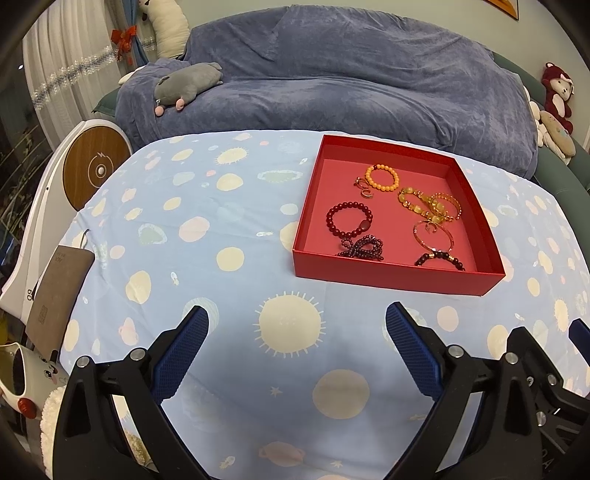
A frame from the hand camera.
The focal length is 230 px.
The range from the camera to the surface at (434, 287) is 20.8 cm.
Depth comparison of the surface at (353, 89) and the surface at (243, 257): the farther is the surface at (353, 89).
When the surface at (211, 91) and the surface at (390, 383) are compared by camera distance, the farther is the surface at (211, 91).
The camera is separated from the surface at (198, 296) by 23.3 cm.
